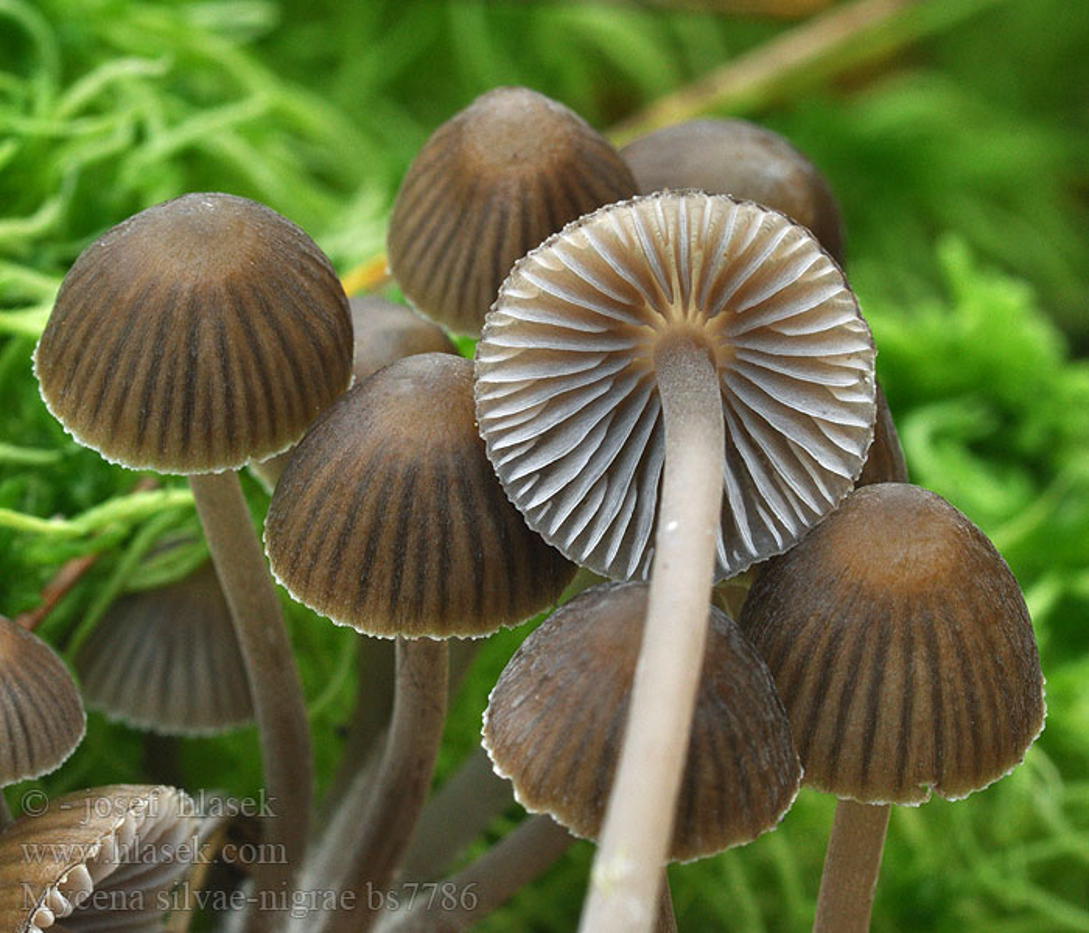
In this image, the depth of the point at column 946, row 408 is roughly 16 cm.
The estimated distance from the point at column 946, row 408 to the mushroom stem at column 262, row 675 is 7 cm.
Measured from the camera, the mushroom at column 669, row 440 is 9 cm away.
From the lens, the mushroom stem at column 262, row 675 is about 11 cm away.
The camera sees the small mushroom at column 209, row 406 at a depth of 9 cm.
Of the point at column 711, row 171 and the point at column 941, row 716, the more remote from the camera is the point at column 711, row 171.
